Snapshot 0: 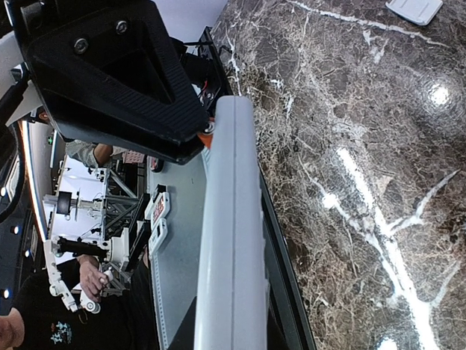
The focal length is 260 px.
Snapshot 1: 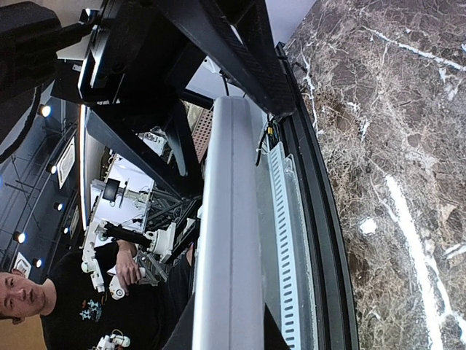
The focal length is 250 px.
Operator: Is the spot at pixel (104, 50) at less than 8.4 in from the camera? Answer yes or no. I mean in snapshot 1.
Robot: Yes
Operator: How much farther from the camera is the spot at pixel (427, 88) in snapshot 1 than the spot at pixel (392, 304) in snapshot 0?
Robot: 1.9 in
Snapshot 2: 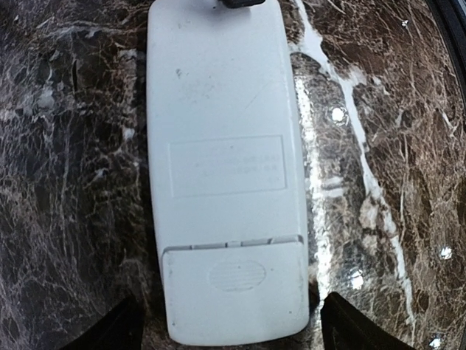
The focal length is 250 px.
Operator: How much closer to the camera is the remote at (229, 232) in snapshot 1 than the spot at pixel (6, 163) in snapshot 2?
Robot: 1.1 in
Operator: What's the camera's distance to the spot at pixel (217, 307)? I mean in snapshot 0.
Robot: 2.1 in
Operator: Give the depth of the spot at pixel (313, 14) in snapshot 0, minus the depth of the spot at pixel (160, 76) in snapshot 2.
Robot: 7.5 in
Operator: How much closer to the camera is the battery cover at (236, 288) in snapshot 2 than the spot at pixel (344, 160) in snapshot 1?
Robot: 8.8 in
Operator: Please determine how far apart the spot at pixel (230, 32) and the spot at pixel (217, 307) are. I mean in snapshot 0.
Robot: 21.3 in
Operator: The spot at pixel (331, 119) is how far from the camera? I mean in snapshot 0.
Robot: 9.3 in
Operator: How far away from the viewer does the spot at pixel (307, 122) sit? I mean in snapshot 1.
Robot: 16.2 in
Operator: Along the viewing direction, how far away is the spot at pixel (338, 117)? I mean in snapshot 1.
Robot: 13.2 in
